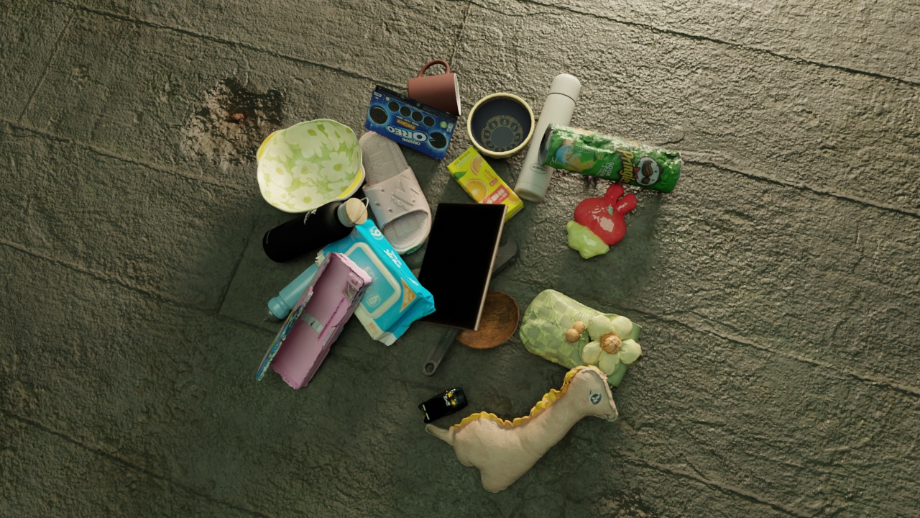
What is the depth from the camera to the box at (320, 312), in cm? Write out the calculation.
Edges: (339, 253), (260, 380)
Physical size across the view: about 23.6 cm
Size in the image = sqrt((339 - 260)^2 + (380 - 253)^2) = 150 px
Focal length: about 660 px
Depth = focal length * physical size / size in the image = 660 * 23.6 / 150 = 103.8 cm
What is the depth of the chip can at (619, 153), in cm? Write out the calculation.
Edges: (541, 142), (680, 173)
Physical size across the view: about 23.0 cm
Size in the image = sqrt((680 - 541)^2 + (173 - 142)^2) = 142 px
Depth = focal length * physical size / size in the image = 660 * 23.0 / 142 = 106.9 cm
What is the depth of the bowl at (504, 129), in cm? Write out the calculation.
Edges: (466, 125), (535, 125)
Physical size across the view: about 11.7 cm
Size in the image = 535 - 466 = 69 px
Depth = focal length * physical size / size in the image = 660 * 11.7 / 69 = 111.9 cm
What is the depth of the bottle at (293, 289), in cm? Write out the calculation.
Edges: (267, 311), (318, 268)
Physical size across the view: about 11.3 cm
Size in the image = sqrt((318 - 267)^2 + (311 - 268)^2) = 67 px
Depth = focal length * physical size / size in the image = 660 * 11.3 / 67 = 111.3 cm
